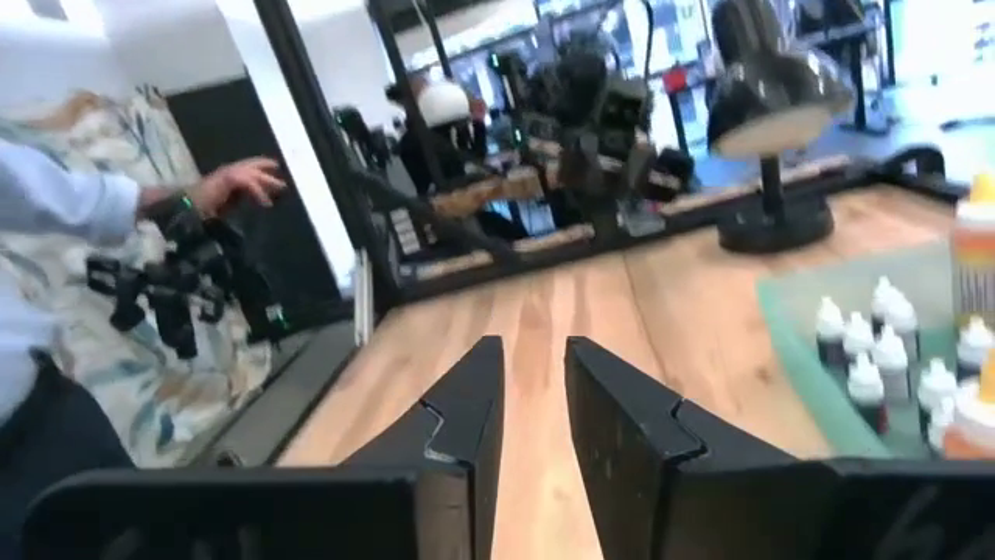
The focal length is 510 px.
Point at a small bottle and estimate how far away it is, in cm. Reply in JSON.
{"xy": [830, 325], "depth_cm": 36.1}
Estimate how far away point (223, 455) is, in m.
0.444
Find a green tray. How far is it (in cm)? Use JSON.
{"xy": [918, 266], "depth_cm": 35.5}
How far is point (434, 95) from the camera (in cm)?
105.7
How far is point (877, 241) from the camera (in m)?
0.523
